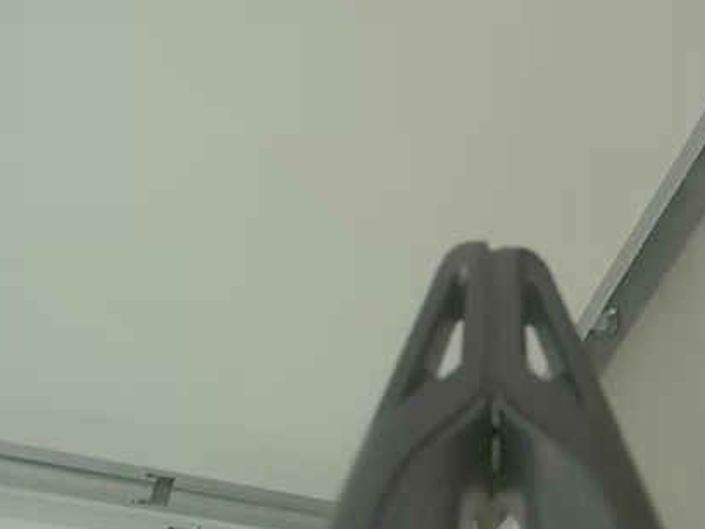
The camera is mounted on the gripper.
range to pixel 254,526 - 1.110 metres
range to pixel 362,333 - 0.999 metres
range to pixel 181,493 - 1.134 metres
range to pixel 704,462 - 0.816 metres
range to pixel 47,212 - 0.910 metres
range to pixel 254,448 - 1.116 metres
